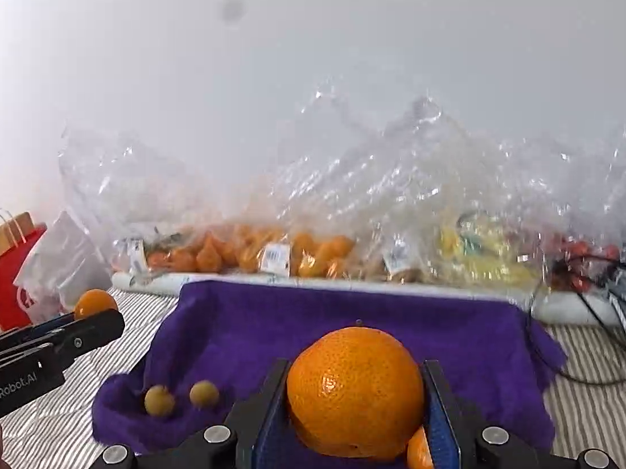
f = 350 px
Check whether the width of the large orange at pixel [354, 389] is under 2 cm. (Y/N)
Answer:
N
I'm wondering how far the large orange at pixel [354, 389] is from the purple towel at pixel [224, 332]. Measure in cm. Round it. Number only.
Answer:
30
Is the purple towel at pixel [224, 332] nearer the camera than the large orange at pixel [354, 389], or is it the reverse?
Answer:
large orange
